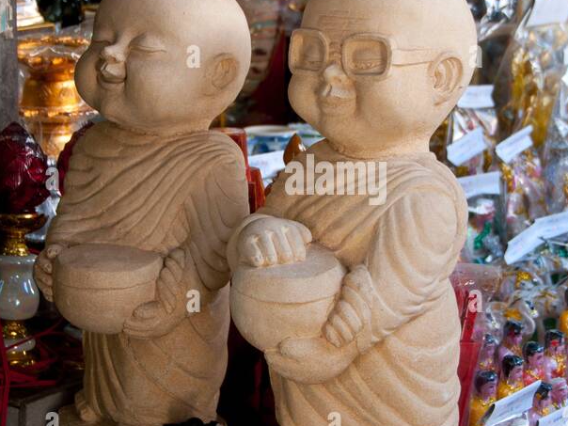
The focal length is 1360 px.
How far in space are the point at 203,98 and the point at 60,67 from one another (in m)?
1.06

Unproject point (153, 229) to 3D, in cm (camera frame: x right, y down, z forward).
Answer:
(-16, 2, 173)

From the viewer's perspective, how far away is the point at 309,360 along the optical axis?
1.55 metres

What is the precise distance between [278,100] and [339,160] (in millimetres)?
1915

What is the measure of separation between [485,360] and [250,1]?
173cm

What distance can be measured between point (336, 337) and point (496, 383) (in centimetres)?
40

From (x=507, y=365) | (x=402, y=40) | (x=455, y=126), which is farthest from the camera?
(x=455, y=126)

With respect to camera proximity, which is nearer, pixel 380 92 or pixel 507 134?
pixel 380 92

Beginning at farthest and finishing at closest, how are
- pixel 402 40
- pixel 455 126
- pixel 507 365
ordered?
pixel 455 126 > pixel 507 365 > pixel 402 40

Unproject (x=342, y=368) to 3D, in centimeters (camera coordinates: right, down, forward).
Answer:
(7, 18, 157)

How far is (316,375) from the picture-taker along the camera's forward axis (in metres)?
1.56

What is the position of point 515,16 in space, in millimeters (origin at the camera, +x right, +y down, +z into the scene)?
(521, -442, 3050)

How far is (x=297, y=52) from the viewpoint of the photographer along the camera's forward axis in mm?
1603

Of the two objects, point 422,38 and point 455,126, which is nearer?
point 422,38

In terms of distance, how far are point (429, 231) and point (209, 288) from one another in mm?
315

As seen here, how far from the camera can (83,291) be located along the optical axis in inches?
66.0

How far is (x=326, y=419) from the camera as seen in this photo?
162 centimetres

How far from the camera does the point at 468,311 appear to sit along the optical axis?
186cm

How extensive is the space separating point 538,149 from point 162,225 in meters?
1.31

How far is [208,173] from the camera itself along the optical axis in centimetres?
173

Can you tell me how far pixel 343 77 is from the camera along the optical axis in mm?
1565

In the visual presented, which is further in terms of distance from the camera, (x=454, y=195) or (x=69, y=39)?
(x=69, y=39)

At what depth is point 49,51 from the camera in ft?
8.90
